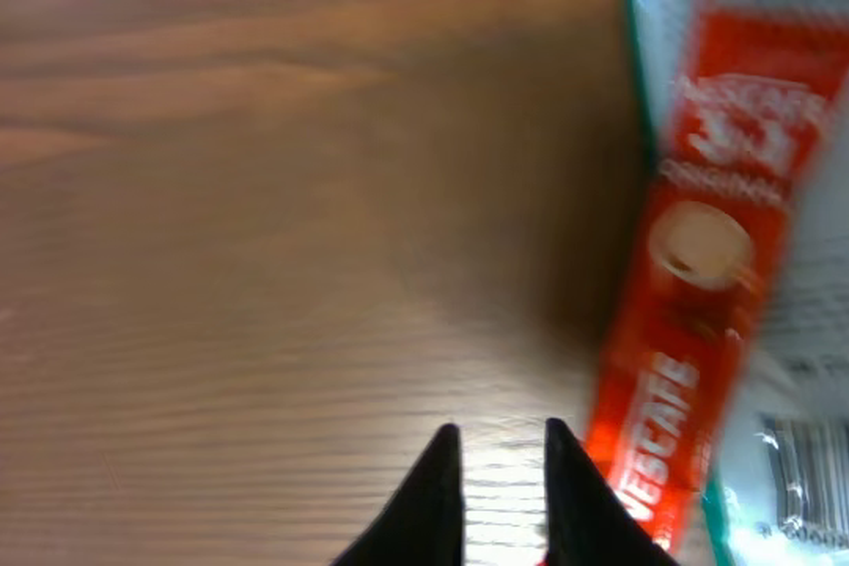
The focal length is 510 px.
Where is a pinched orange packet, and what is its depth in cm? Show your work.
Pixel: (758, 87)
Edges: (639, 239), (767, 286)
Span in pixels = √((767 − 639)² + (286 − 239)²) = 136 px
Real span ≈ 2.9 cm
Distance from the camera = focal length × real span / span in pixels = 510 × 2.9 / 136 = 10.9 cm
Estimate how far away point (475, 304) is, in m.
0.144
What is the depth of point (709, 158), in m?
0.113
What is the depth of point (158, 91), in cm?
16.6
